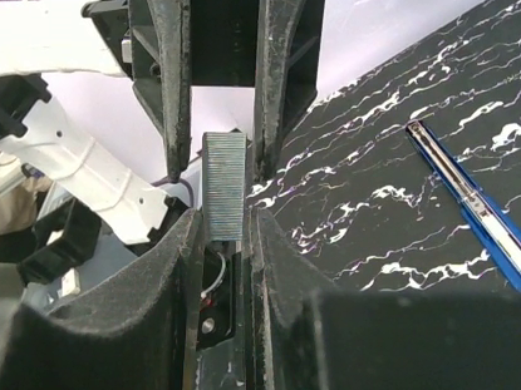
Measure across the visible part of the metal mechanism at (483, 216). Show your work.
Physical span ≈ 3.3 cm
Opposite edges: (471, 228), (496, 205)
Span in pixels = sqrt((496 - 471)^2 + (228 - 205)^2) = 34 px
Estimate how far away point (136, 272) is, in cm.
9.2
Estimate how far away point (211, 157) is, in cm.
14.6
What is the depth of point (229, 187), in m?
0.15
